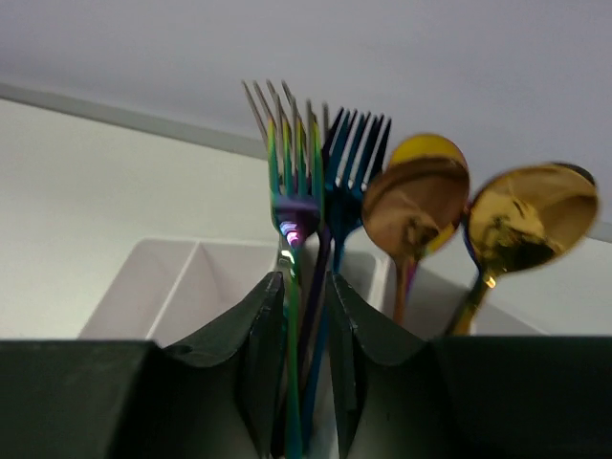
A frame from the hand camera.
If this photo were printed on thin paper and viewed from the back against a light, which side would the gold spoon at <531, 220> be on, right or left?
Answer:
left
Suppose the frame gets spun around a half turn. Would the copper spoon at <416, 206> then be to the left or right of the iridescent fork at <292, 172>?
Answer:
left
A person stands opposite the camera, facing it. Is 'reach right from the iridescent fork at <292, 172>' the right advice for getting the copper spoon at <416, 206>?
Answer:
no
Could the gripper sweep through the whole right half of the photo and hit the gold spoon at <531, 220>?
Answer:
yes
